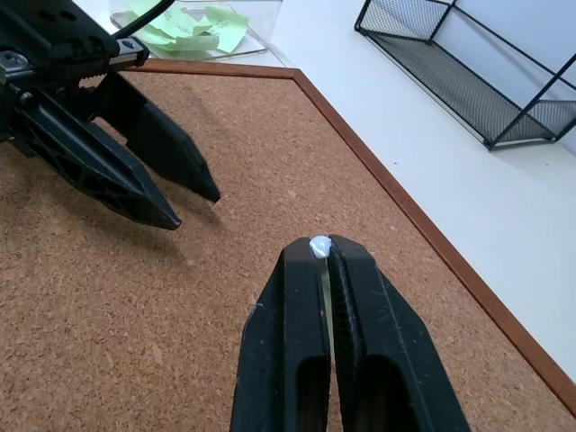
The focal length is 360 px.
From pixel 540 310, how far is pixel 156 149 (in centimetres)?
28.4

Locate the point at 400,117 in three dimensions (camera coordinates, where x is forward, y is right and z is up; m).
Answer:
(0.393, 0.131, 0.111)

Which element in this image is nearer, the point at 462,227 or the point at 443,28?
the point at 462,227

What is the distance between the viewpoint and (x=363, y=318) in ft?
0.21

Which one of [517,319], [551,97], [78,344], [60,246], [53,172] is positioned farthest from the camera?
[551,97]

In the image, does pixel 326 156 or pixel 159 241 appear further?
pixel 326 156

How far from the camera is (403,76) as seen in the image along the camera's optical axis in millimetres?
484

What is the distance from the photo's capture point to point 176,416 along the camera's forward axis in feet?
0.42

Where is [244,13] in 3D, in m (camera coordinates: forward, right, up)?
(0.366, -0.042, 0.213)

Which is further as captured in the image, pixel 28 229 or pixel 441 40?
pixel 441 40

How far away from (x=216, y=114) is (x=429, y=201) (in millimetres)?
190

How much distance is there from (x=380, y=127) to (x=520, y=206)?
161 mm

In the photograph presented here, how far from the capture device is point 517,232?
0.31 m

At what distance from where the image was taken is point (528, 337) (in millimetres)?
212

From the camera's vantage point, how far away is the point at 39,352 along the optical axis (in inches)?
4.97

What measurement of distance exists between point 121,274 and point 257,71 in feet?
0.78

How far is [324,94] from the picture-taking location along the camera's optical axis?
36.7cm

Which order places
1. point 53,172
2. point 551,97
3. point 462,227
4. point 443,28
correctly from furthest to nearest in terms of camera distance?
point 443,28 > point 551,97 > point 462,227 > point 53,172

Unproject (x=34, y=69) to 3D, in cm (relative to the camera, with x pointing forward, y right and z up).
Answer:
(12.9, -9.3, 5.5)

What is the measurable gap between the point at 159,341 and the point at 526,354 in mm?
203

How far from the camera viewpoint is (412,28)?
625 mm

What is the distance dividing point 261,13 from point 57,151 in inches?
11.89

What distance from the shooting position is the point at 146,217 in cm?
15.5
